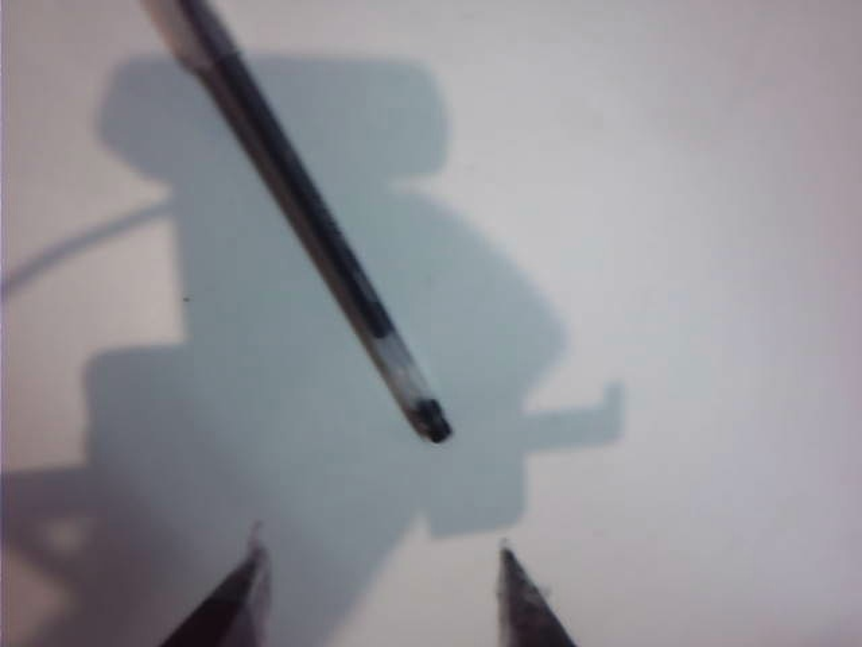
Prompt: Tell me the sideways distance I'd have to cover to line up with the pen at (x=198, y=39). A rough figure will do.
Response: Left: 5 cm.

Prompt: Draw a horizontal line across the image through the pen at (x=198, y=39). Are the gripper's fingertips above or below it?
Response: Below.

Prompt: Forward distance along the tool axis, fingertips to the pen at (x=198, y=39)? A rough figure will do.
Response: 10 cm.

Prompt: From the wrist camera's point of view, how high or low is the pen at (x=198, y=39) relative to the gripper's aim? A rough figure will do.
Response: Up: 6 cm.

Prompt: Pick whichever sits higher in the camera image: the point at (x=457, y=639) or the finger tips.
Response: The finger tips.

